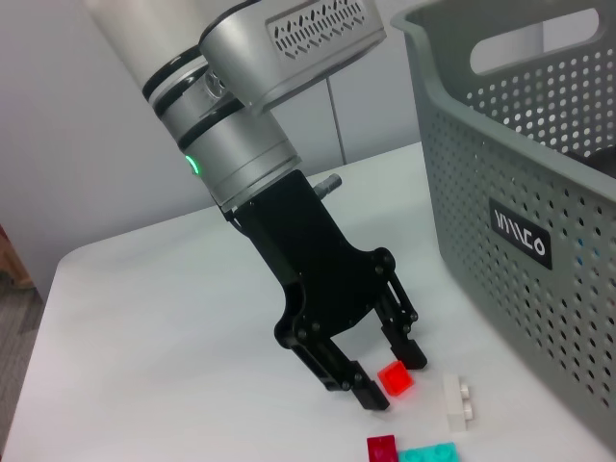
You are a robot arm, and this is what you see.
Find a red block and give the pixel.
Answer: 394,378
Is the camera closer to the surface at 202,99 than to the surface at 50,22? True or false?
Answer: True
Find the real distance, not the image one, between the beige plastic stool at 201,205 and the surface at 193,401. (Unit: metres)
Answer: This image doesn't seem to have a beige plastic stool in it.
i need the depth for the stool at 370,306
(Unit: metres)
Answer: There isn't a stool in this view.
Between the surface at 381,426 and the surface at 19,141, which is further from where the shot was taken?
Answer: The surface at 19,141
